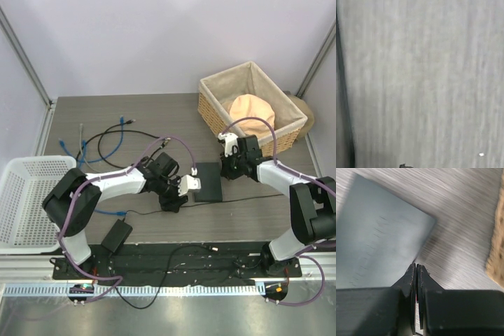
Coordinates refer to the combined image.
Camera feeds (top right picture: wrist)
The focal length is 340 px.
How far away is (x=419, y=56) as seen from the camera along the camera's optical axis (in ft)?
0.54

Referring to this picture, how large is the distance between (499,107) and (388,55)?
2.45 inches

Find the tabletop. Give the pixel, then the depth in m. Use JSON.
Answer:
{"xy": [469, 95], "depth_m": 0.172}

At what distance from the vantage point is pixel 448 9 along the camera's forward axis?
0.17 meters

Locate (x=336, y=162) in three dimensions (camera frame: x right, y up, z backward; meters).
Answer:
(-0.040, -0.037, -0.153)

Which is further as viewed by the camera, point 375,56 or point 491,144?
point 491,144

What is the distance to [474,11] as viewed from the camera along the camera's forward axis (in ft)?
0.56

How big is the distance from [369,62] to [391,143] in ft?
0.13

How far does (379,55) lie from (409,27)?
0.73 inches

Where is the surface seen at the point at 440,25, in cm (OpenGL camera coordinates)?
(0.9, 2.7, -16.5)

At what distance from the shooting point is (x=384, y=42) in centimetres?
15.7

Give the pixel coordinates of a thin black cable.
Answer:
(341, 87)

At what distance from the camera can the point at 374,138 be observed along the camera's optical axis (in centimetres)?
15.9

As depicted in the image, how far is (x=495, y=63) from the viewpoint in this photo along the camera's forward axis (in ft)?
0.57

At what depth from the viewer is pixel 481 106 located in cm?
17.4

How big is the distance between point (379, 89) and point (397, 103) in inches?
0.45

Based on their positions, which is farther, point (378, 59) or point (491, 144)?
point (491, 144)

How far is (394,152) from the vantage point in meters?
0.16
